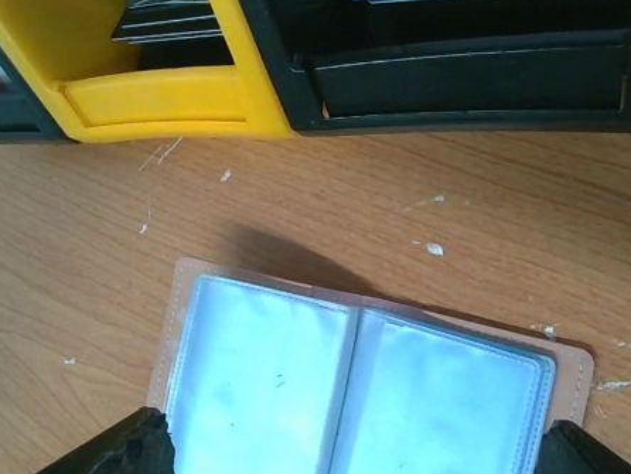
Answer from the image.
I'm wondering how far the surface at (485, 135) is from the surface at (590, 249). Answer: about 5.3 cm
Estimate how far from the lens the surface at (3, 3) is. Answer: about 21.4 cm
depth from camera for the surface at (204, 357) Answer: about 21.1 cm
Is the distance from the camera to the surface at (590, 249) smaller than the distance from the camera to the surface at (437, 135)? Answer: yes
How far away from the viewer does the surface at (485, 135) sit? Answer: about 19.1 cm
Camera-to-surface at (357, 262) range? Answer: about 21.3 cm
